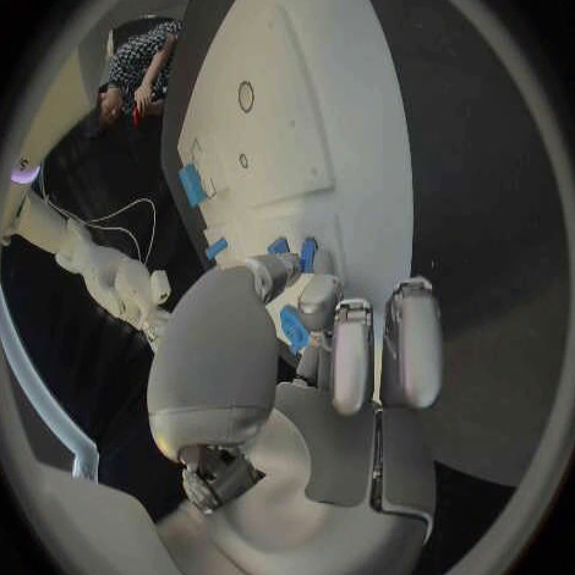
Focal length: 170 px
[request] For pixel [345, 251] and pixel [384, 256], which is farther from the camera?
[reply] Probably pixel [345, 251].
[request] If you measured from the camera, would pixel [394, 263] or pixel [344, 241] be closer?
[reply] Pixel [394, 263] is closer to the camera.
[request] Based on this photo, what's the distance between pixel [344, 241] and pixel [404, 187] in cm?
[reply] ~5.5 cm
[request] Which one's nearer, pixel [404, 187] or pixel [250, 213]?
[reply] It looks like pixel [404, 187] is nearer.
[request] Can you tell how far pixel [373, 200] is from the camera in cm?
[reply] 8.9 cm, roughly.
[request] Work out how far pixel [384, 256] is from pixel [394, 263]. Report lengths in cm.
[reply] Just about 0.8 cm.
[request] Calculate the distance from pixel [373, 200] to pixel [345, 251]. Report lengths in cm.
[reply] They're about 4.1 cm apart.
